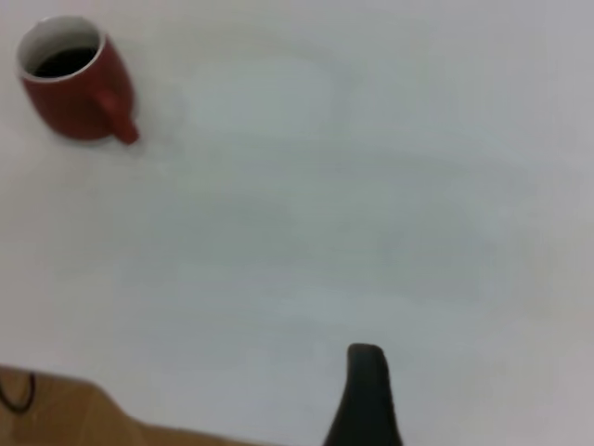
**Give me the range from the camera to the surface at (225,193). Report lengths in millimetres.**
537 millimetres

**So how far away from us is the surface at (260,197) in this picture? Report lengths in millimetres.**
535 millimetres

**For this image, determine the depth of the surface at (471,232). Report lengths in millimetres.**
519 millimetres

